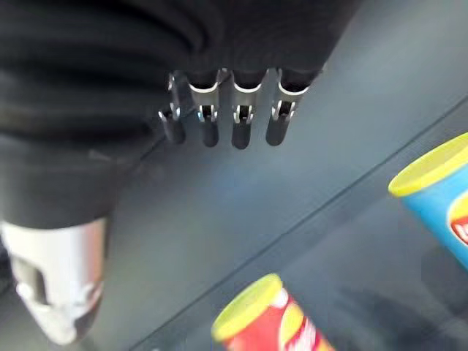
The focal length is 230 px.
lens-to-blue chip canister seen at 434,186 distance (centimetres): 14.8
